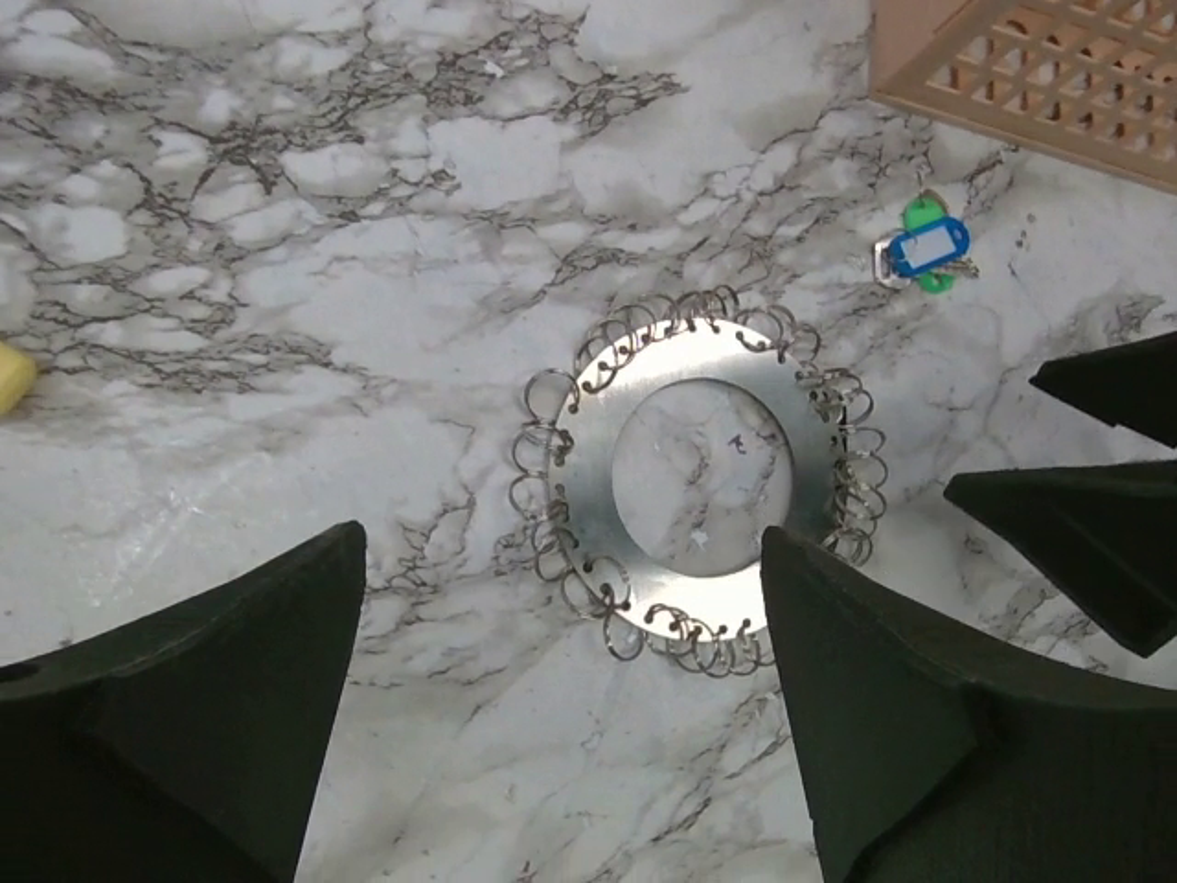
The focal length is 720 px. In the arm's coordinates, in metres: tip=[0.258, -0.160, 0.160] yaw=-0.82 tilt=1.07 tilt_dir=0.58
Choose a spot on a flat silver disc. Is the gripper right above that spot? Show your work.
Flat silver disc: pixel (593, 470)
Going straight down, the gripper lands at: (470, 556)
Offset right in the picture ~ 0.050 m
Offset up in the picture ~ 0.036 m
Picture right, in the arm's axes = (cos(yaw), sin(yaw)) = (cos(-0.82), sin(-0.82)) = (0.682, -0.731)
Picture up, in the arm's axes = (-sin(yaw), cos(yaw)) = (0.731, 0.682)
Move = offset right * picture right + offset up * picture up = 0.050 * (0.682, -0.731) + 0.036 * (0.731, 0.682) = (0.060, -0.012) m
New position = tip + move = (0.258, -0.160) + (0.060, -0.012) = (0.318, -0.172) m
Length of the move = sqrt(0.060**2 + (-0.012)**2) = 0.061 m
Lined up (within 0.02 m)? 0.061 >= 0.02, so no
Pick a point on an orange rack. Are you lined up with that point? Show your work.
Orange rack: pixel (1030, 65)
Going straight down, the gripper lands at: (470, 556)
Offset right in the picture ~ 0.248 m
Offset up in the picture ~ 0.229 m
Picture right, in the arm's axes = (cos(yaw), sin(yaw)) = (cos(-0.82), sin(-0.82)) = (0.682, -0.731)
Picture up, in the arm's axes = (-sin(yaw), cos(yaw)) = (0.731, 0.682)
Move = offset right * picture right + offset up * picture up = 0.248 * (0.682, -0.731) + 0.229 * (0.731, 0.682) = (0.337, -0.025) m
New position = tip + move = (0.258, -0.160) + (0.337, -0.025) = (0.595, -0.185) m
Length of the move = sqrt(0.337**2 + (-0.025)**2) = 0.338 m
Lined up (within 0.02 m)? 0.338 >= 0.02, so no
